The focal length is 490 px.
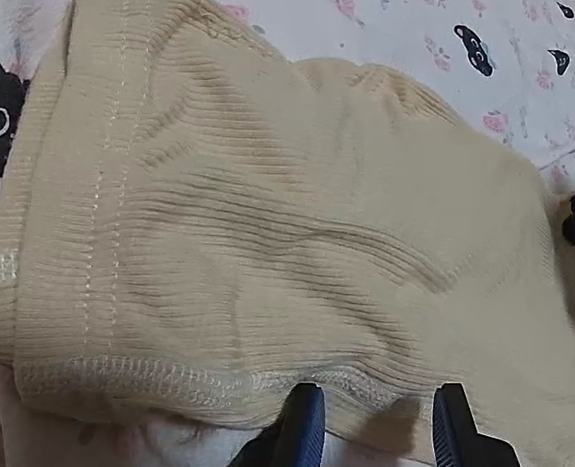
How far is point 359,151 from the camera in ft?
0.51

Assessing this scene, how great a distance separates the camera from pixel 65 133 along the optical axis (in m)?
0.10

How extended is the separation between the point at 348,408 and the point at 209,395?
4.3 cm

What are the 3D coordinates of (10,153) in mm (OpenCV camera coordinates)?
(-61, -18, 94)

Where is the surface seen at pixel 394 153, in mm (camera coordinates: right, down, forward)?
(37, -29, 169)

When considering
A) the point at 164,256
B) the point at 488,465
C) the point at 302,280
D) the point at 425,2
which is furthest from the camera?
the point at 425,2

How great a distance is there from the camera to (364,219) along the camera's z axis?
0.14 metres

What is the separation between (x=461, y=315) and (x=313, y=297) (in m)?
0.06

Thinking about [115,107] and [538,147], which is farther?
[538,147]

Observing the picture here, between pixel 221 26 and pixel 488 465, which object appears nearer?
pixel 488 465

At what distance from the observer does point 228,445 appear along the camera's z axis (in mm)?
108

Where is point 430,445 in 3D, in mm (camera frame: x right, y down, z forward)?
(42, 64, 134)

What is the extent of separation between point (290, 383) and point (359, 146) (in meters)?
0.08

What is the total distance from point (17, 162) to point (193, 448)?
0.07 metres

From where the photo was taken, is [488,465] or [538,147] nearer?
[488,465]

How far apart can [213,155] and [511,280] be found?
0.444 ft

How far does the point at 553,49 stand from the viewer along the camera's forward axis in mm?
344

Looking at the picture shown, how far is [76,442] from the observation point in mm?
90

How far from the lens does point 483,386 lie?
15.1 centimetres

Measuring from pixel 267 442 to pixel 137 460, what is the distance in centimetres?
3.1

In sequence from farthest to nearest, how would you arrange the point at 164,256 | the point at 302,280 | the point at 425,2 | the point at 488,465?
the point at 425,2 > the point at 302,280 > the point at 164,256 > the point at 488,465

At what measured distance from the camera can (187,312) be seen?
10.1 centimetres

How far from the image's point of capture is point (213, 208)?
0.374 ft
